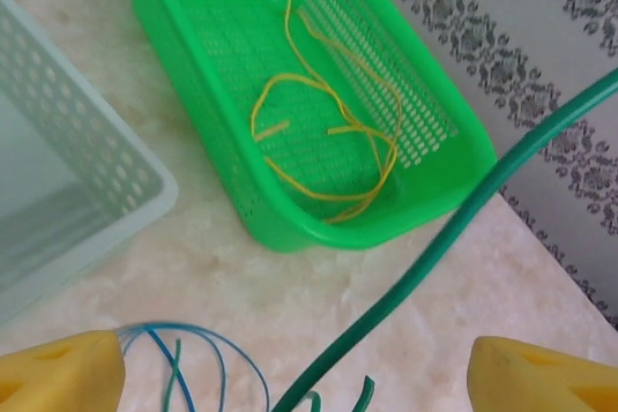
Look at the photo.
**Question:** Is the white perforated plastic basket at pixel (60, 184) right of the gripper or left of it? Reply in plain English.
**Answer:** In the photo, the white perforated plastic basket is found to the left of the gripper.

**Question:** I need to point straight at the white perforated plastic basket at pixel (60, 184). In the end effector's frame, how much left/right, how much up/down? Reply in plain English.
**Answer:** The in-plane displacement from the gripper axis to the white perforated plastic basket at pixel (60, 184) amounts to 16.4 cm to the left and 6.2 cm down.

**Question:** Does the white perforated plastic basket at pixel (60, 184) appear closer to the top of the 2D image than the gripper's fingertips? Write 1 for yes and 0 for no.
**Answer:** 1.

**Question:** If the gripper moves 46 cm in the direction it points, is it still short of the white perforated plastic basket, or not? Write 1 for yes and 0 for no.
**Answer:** 0

